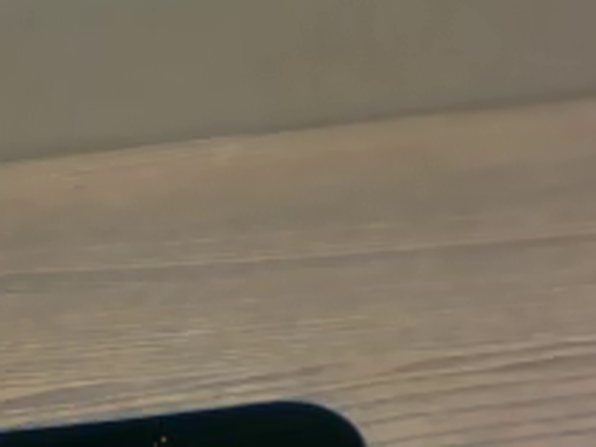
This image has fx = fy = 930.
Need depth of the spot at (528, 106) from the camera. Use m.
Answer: 0.648 m from the camera.
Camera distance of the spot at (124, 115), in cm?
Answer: 61.2 cm from the camera.
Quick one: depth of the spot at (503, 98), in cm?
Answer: I'd estimate 65.1 cm.
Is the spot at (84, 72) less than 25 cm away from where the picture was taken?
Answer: Nope.
